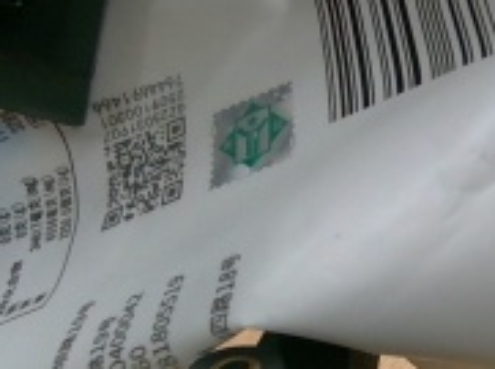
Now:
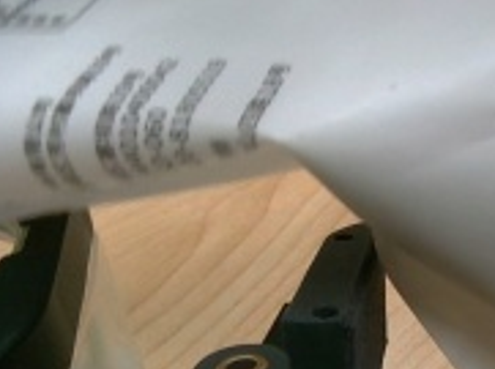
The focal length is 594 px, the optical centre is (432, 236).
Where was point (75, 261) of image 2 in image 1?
out of view
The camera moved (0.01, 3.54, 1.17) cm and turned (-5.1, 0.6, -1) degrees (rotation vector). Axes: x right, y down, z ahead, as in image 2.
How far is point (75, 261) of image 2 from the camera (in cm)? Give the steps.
Match in image 1: out of view, so can't triangulate
Estimated depth ≈ 11.0 cm
